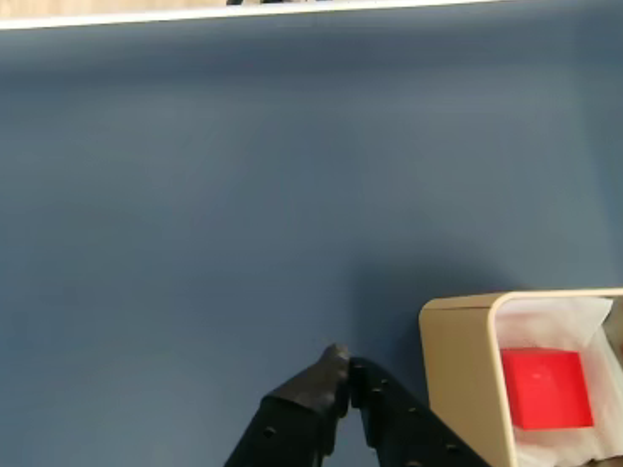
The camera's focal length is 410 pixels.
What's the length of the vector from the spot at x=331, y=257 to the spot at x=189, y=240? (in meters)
Straight line: 0.07 m.

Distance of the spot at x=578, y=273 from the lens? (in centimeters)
Looks like 22 cm.

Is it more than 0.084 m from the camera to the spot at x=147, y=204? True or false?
true

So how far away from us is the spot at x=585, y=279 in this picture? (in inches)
9 in from the camera.

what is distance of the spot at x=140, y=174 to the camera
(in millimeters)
It's 210 mm away.

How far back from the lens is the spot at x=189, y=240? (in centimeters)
21 cm from the camera.

